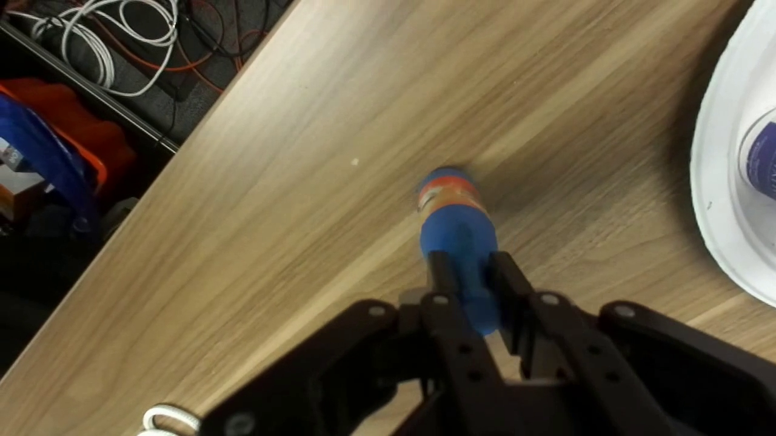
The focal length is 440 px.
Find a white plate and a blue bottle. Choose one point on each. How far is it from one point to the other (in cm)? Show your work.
White plate: at (709, 182), depth ≈ 20.7 cm
Blue bottle: at (458, 234), depth ≈ 17.8 cm
Difference across the image ≈ 12.3 cm
Depth difference = 20.7 - 17.8 = 2.9 cm
Distance = √(difference across the image² + depth difference²) = √(12.3² + 2.9²) = 12.6 cm
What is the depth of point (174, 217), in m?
0.275
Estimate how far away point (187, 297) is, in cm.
30.2
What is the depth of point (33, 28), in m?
1.297
